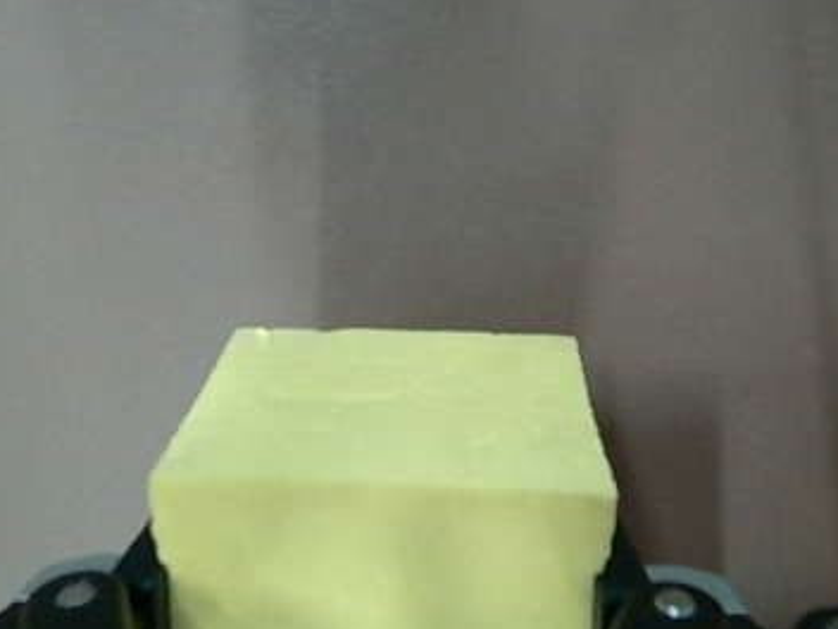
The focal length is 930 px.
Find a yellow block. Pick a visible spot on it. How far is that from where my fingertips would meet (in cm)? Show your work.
Where the fingertips would meet: pixel (394, 542), depth: about 16.4 cm
Yellow block: pixel (384, 503), depth: about 12.0 cm
Forward = object depth - fingertip depth = 12.0 - 16.4 = -4.4 cm
Right of the fingertips: about 0.1 cm
Down from the fingertips: about -2.2 cm
Straight-line distance = sqrt(forward^2 + right^2 + down^2) = sqrt((-4.4)^2 + 0.1^2 + (-2.2)^2) = 4.9 cm
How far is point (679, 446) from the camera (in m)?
0.233
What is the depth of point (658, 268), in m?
0.231
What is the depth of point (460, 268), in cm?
23.2
